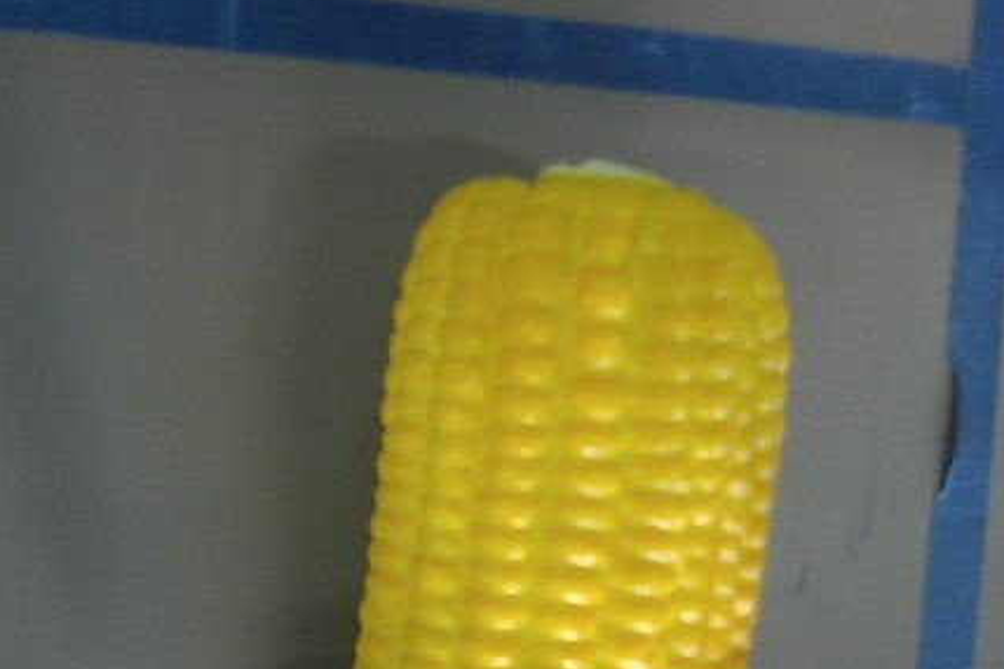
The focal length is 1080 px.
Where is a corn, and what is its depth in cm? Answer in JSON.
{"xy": [587, 376], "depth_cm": 12.1}
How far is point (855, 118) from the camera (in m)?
0.17
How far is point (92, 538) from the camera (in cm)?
16.0
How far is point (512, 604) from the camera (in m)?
0.12
